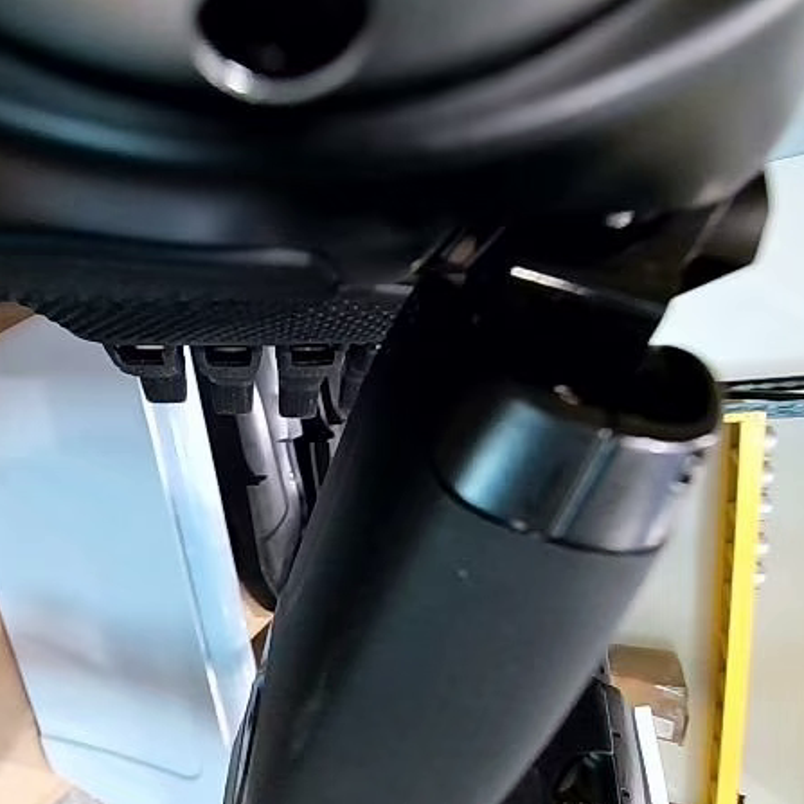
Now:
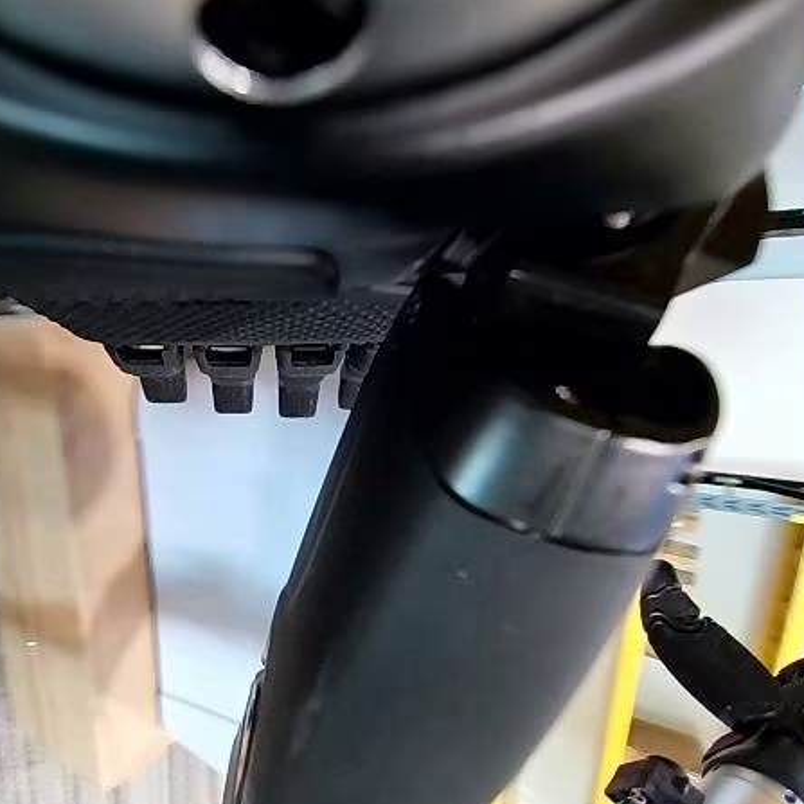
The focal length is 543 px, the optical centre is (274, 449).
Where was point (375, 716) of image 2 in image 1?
on the gripper
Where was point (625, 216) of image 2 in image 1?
on the gripper
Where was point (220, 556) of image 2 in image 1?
[54, 571]
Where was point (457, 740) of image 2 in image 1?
on the gripper
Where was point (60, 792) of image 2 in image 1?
out of view
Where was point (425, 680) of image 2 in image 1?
on the gripper
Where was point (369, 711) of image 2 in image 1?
on the gripper
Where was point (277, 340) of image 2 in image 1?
on the gripper
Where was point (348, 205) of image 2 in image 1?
on the gripper
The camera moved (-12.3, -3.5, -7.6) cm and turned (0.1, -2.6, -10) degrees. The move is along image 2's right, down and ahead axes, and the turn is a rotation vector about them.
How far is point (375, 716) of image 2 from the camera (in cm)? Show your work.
Match in image 1: it moves with the camera, so can't triangulate
Depth by eye ~ 6.5 cm
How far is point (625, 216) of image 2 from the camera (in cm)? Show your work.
Match in image 1: it moves with the camera, so can't triangulate
Depth by eye ~ 4.6 cm
